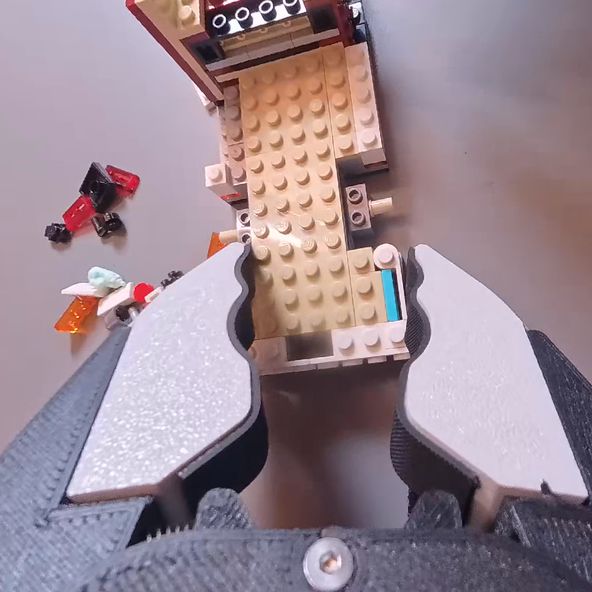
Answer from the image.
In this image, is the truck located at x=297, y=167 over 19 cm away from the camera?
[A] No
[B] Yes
A
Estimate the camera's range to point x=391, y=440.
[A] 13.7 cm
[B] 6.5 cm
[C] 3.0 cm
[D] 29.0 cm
A
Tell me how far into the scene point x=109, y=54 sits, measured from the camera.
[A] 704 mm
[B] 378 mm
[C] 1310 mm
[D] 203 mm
D
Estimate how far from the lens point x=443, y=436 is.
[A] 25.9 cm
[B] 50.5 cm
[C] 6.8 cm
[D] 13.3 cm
C
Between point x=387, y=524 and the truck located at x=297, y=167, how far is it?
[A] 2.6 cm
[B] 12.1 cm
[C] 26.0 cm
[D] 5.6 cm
B
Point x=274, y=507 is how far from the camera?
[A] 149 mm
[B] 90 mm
A
